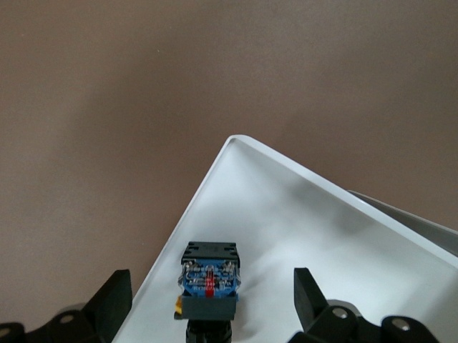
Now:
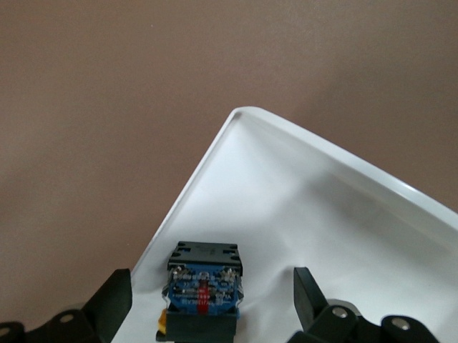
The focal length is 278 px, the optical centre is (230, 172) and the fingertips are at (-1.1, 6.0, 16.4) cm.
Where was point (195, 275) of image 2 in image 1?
[203, 267]
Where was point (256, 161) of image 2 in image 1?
[247, 176]
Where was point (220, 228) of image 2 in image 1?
[221, 228]
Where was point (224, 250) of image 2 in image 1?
[225, 248]
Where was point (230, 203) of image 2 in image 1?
[229, 209]
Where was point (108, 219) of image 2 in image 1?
[125, 221]
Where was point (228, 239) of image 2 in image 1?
[228, 238]
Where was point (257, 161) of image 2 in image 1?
[248, 176]
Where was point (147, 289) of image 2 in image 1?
[166, 278]
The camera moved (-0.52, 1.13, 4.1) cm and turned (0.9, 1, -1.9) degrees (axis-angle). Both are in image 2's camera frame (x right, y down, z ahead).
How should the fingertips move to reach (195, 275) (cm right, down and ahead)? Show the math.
Same point in image 1: (203, 267)
Lens distortion: small
Without the rotation = (203, 267) rotated by (-0.9, -1, 1.9) degrees = (195, 271)
Disparity in y = 271 − 275 = -4 px, too small to triangulate
Depth by eye ≈ 12.9 cm
Right of the camera = (x − centre x) × depth / focal length = (195 − 230) × 12.9 / 278 = -1.6 cm
Down from the camera = (y − centre y) × depth / focal length = (275 − 172) × 12.9 / 278 = 4.8 cm
From the fingertips = (right, down, depth) − fingertips = (-1.6, 4.8, 12.9) − (-1.1, 6.0, 16.4) = (-0.5, -1.2, -3.5) cm
Would closing now pinch that exact spot? maybe
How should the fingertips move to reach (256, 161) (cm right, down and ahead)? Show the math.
Same point in image 1: (247, 176)
Lens distortion: small
Without the rotation = (247, 176) rotated by (-0.9, -1, 1.9) degrees = (242, 181)
Disparity in y = 181 − 161 = 20 px
Pixels from centre = 181 − 172 = 9 px
Depth = (focal length × move down − pixels from centre × move ahead) / disparity = (278 × 1.13 − 9 × 4.1) / 20 = (314.14 − 36.9) / 20 = 277.24 / 20 = 13.9 cm
Right of the camera = (x − centre x) × depth / focal length = (256 − 230) × 13.9 / 278 = 1.3 cm
Down from the camera = (y − centre y) × depth / focal length = (161 − 172) × 13.9 / 278 = -0.6 cm
From the fingertips = (right, down, depth) − fingertips = (1.3, -0.6, 13.9) − (-1.1, 6.0, 16.4) = (2.4, -6.6, -2.5) cm
Would closing now pinch that exact spot? no
